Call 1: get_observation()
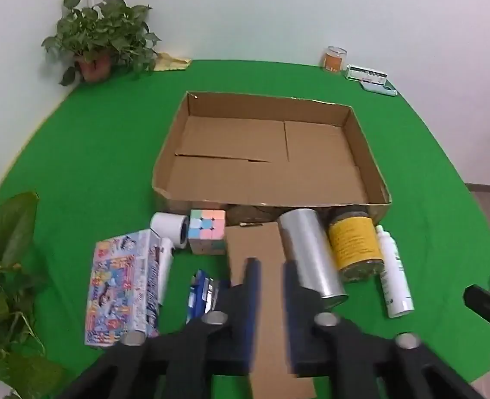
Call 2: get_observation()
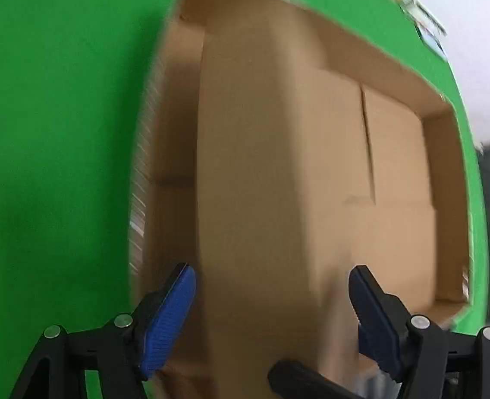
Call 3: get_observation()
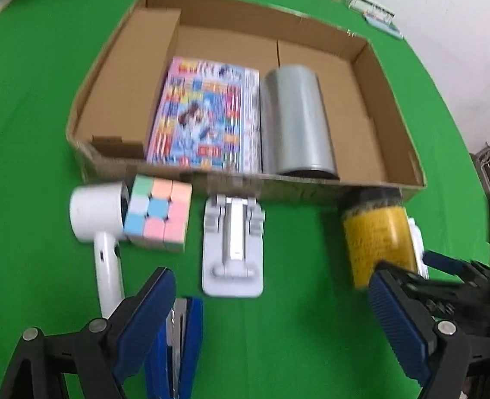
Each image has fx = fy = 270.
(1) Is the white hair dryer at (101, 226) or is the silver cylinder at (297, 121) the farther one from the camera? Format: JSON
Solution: {"answer": "silver cylinder"}
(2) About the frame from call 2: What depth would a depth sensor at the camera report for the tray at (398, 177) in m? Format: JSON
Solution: {"answer_m": 0.295}
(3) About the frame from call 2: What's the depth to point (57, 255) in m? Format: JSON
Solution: {"answer_m": 0.158}
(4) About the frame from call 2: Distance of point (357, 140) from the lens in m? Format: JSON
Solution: {"answer_m": 0.268}
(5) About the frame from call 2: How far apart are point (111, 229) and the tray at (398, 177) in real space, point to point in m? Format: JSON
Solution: {"answer_m": 0.320}
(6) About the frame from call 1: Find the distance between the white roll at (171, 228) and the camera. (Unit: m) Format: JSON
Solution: {"answer_m": 0.411}
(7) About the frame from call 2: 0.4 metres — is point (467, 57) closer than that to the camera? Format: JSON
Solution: {"answer": false}
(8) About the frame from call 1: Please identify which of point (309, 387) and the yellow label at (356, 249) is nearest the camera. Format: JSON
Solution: {"answer": "point (309, 387)"}
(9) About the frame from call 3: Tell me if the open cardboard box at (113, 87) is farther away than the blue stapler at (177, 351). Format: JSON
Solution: {"answer": true}
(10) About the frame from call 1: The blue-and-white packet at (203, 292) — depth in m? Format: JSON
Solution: {"answer_m": 0.340}
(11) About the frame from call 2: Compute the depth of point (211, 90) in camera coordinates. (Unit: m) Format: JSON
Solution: {"answer_m": 0.145}
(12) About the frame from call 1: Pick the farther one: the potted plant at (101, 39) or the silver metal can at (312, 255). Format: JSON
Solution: {"answer": "potted plant"}
